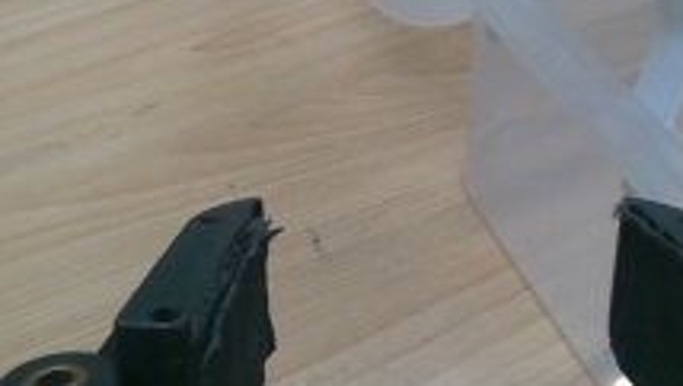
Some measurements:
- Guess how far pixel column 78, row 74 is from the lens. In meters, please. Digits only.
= 0.310
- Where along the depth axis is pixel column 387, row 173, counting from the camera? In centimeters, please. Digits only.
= 26.6
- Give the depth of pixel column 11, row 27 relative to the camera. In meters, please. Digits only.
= 0.332
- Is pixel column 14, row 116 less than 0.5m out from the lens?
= yes
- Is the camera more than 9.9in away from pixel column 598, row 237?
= no
